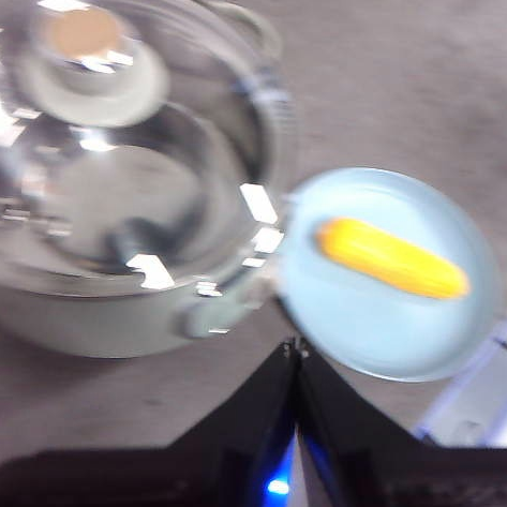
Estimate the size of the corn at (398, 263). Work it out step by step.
Real span: about 13.9 cm
Opposite edges: (320, 229), (466, 293)
Apparent span = sqrt((466 - 320)^2 + (293 - 229)^2) = 159 px
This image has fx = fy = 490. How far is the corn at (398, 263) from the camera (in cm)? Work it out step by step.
Depth = focal length * real span / apparent span = 490 * 13.9 / 159 = 42.8 cm
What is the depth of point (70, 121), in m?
0.267
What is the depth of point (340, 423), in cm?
8.6
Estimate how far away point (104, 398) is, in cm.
36.2
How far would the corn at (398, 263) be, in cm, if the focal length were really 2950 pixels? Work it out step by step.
Depth = focal length * real span / apparent span = 2950 * 13.9 / 159 = 257.9 cm
